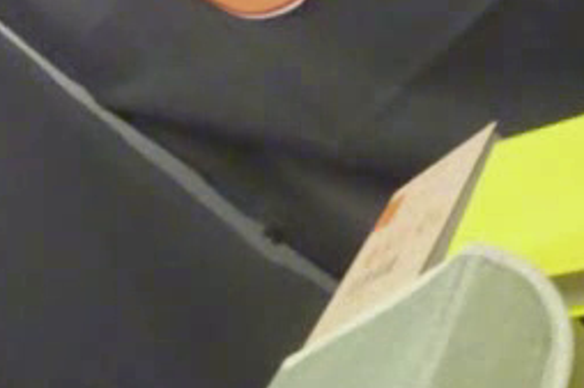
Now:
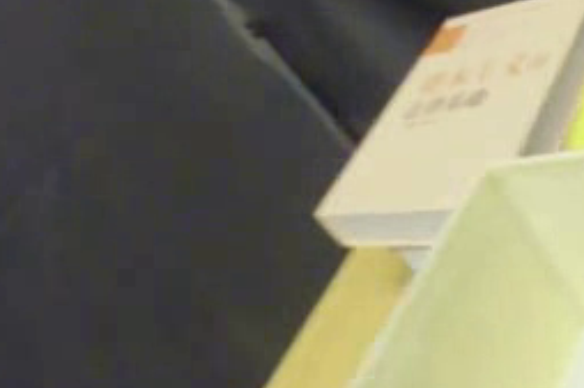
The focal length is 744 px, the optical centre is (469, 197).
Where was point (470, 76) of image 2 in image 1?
[394, 243]
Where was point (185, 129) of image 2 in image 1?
[227, 328]
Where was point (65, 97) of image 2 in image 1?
[110, 314]
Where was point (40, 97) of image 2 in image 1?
[87, 317]
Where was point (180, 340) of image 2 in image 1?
out of view
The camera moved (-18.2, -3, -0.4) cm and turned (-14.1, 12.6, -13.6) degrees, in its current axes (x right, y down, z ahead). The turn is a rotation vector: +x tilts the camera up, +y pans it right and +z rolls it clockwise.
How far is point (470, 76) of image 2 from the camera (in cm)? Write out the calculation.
Same point in image 1: (394, 243)
Lens distortion: too large to triangulate
Depth by eye ≈ 61.1 cm
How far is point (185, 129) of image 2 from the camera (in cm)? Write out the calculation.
Same point in image 1: (227, 328)
Lens distortion: too large to triangulate
Depth by eye ≈ 84.4 cm
